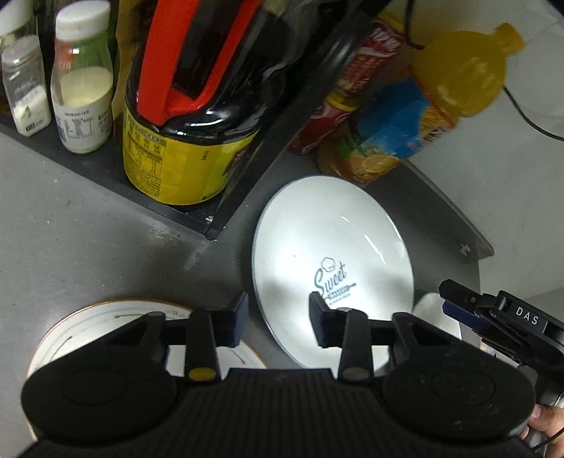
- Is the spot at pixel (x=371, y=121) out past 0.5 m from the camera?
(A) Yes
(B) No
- B
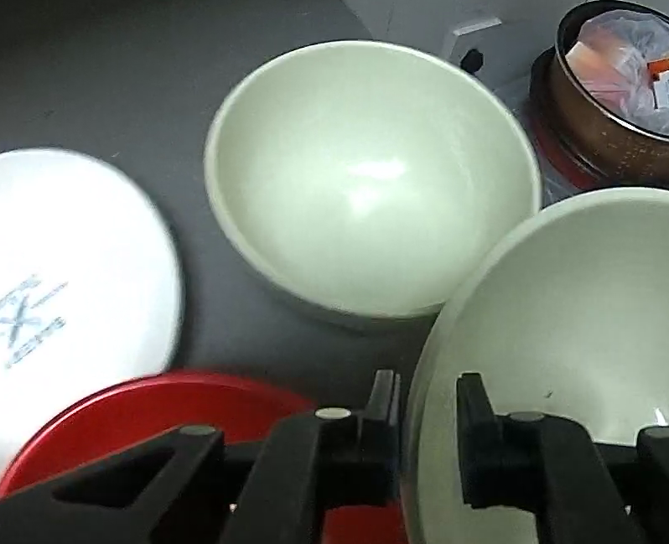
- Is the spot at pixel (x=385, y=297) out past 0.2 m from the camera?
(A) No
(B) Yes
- B
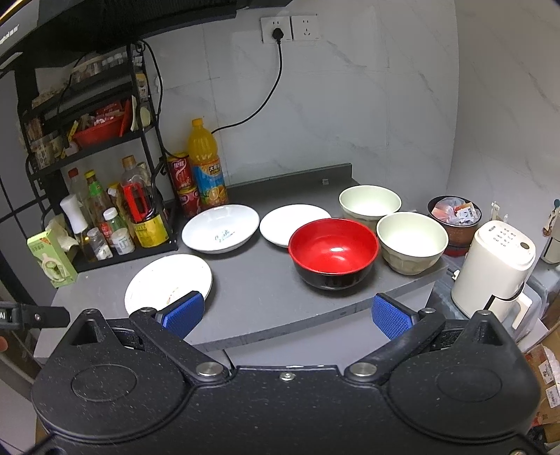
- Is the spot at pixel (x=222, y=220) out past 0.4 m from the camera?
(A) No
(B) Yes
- B
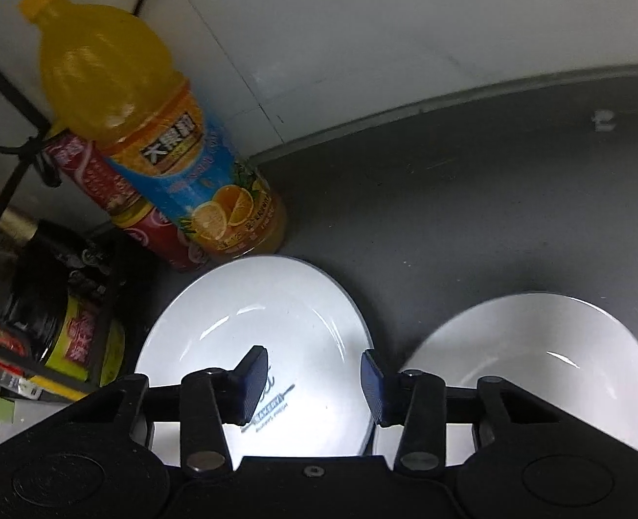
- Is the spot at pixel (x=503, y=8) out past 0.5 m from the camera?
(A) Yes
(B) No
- B
